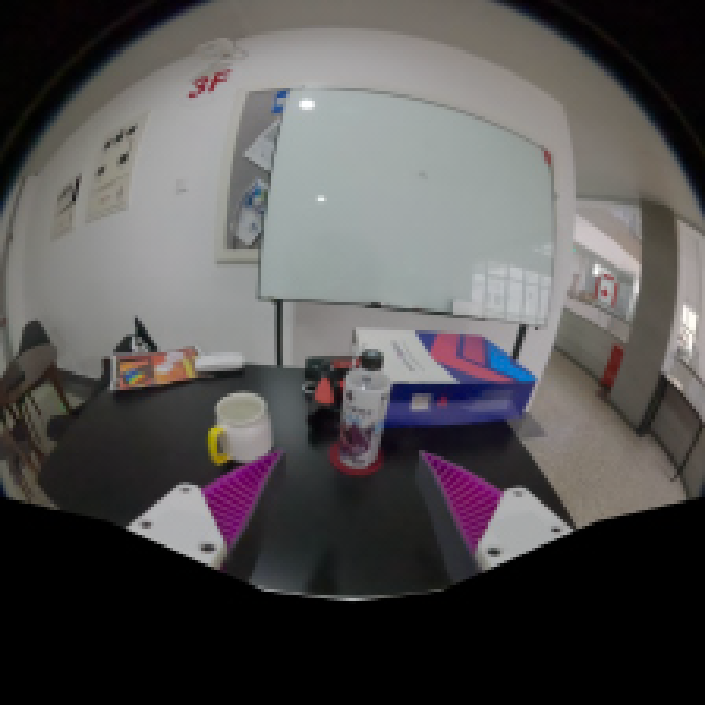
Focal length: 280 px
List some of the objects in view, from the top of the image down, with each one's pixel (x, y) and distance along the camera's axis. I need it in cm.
1. whiteboard: [376, 199], 85.1 cm
2. bulletin board: [234, 228], 119.0 cm
3. colorful magazine: [127, 369], 55.9 cm
4. blue cardboard box: [439, 379], 52.0 cm
5. clear plastic bottle: [366, 388], 37.8 cm
6. white mug: [240, 432], 36.9 cm
7. red round coaster: [338, 464], 42.5 cm

